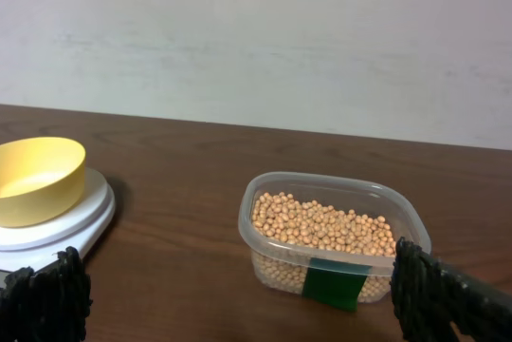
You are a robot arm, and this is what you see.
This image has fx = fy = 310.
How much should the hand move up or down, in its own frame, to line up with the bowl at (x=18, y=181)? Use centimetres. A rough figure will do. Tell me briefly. Move 8 cm down.
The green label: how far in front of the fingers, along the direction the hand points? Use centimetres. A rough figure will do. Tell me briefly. 12 cm more.
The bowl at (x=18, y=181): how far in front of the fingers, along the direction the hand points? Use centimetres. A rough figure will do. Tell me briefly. 23 cm more.
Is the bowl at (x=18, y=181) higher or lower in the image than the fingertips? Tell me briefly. In the image, the bowl at (x=18, y=181) appears higher than the fingertips.
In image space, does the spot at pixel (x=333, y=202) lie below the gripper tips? No.
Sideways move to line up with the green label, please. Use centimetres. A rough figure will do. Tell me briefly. Something like 8 cm right.
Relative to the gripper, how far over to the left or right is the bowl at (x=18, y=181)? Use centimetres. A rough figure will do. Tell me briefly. About 24 cm left.
